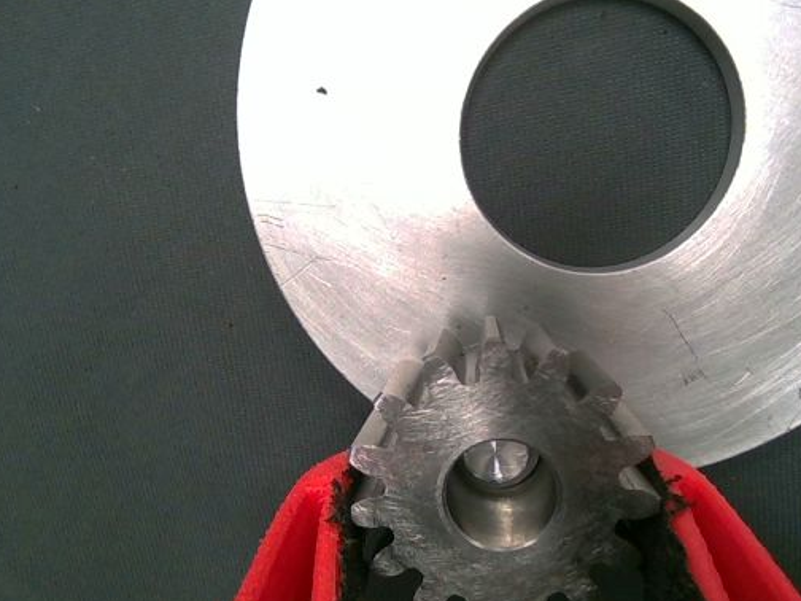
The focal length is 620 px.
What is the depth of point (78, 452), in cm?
14.1
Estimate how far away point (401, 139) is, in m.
0.11
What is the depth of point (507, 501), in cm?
8.4
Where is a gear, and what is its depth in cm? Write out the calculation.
Location: (498, 452)
Opposite edges: (375, 410), (622, 555)
Span in pixels = sqrt((622 - 375)**2 + (555 - 410)**2) = 286 px
Actual span ~ 3.7 cm
Depth = focal length * actual span / span in pixels = 620 * 3.7 / 286 = 8.0 cm
